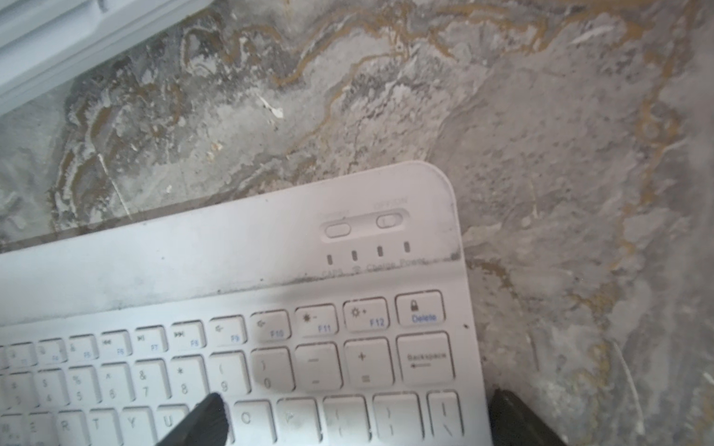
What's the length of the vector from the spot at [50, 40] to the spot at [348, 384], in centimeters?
I'd say 14.6 cm.
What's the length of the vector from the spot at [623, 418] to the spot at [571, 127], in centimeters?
I'd say 7.8 cm.
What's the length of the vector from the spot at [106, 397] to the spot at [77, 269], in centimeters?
I'd say 4.9 cm.
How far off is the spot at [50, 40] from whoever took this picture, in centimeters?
Close to 10.8 cm.
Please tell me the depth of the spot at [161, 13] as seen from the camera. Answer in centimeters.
Around 10.7 cm.
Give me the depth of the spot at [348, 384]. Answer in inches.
Approximately 4.0 in.
